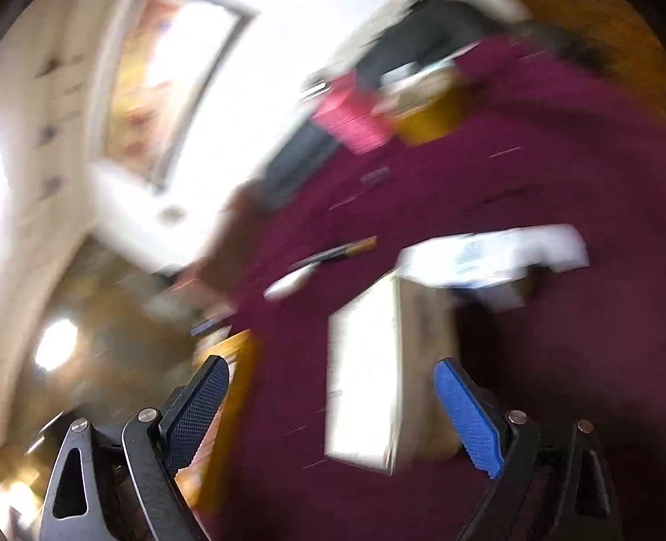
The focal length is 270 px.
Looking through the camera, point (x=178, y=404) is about 7 cm away.
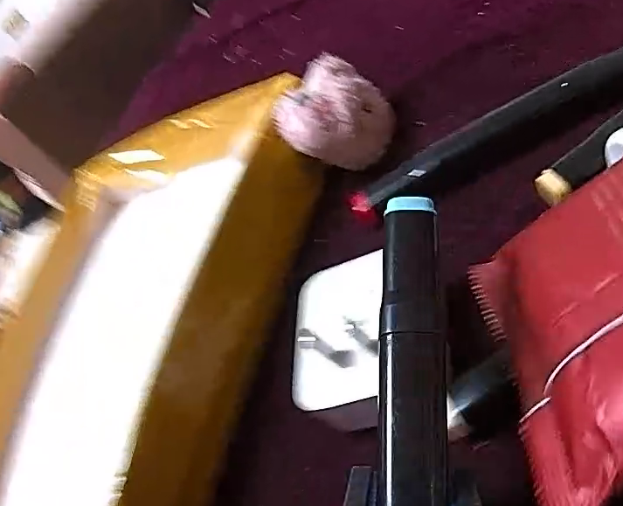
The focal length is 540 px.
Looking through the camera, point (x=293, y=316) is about 21 cm away.
